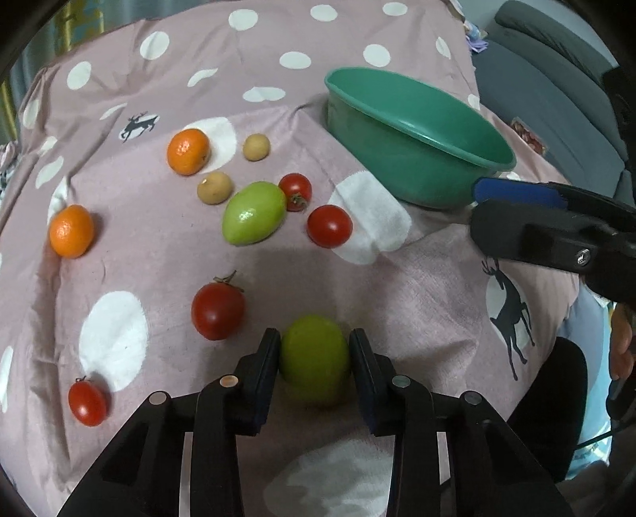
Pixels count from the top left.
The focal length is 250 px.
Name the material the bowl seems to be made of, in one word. Plastic
Would you say point (x=503, y=152) sits under 30 cm away from the camera? Write 1 for yes and 0 for no. 1
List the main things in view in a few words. Tomatoes, orange and green fruits, bowl, cloth, gripper
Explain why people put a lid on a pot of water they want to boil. A lid traps heat and steam, so the water boils sooner.
Which is farther away in this picture, the green fruit at (x=314, y=360) or the bowl at (x=417, y=131)? the bowl
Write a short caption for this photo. Gripper reaching for fruit on a dotted cloth
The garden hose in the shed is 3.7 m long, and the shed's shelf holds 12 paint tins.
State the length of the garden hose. The garden hose is 3.7 m long.
